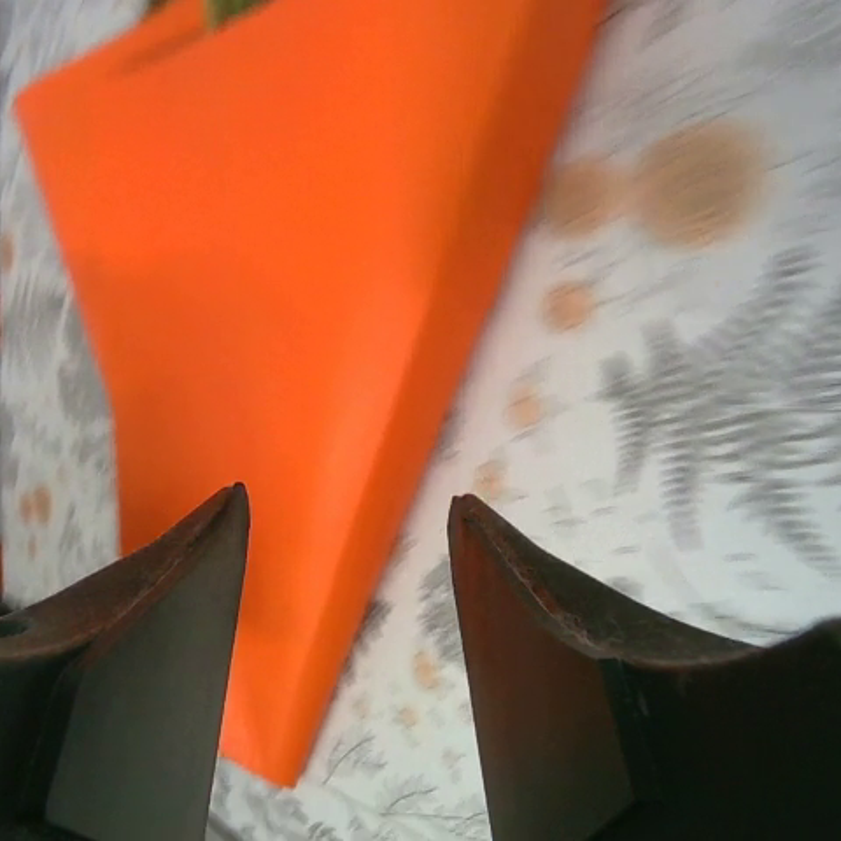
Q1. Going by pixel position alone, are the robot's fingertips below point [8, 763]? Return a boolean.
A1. false

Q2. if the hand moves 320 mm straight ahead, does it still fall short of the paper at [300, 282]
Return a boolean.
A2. false

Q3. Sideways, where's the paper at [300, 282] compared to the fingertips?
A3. left 0.8 in

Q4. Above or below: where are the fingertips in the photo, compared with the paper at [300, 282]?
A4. below

